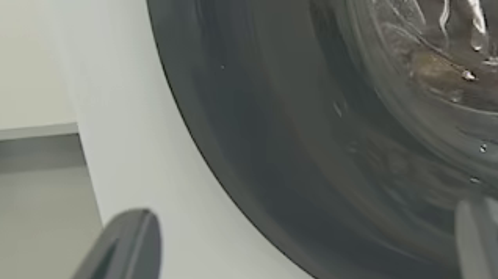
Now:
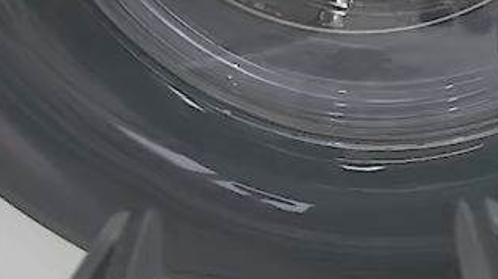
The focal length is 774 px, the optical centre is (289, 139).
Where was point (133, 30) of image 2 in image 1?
[419, 137]
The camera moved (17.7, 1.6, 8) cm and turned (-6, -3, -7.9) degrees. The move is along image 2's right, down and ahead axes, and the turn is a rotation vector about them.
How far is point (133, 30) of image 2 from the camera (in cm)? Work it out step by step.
In image 1: (419, 137)
Lens distortion: small
Without the rotation = (419, 137) rotated by (6, 3, 7.9) degrees = (466, 76)
Shift in x = 466 − 133 = 333 px
Pixels from centre = 466 − 289 = 177 px
Depth = (focal length × move right − pixels from centre × move ahead) ÷ shift = (774 × 17.7 − 177 × 8) ÷ 333 = (13699.8 − 1416) ÷ 333 = 12283.8 ÷ 333 = 36.9 cm
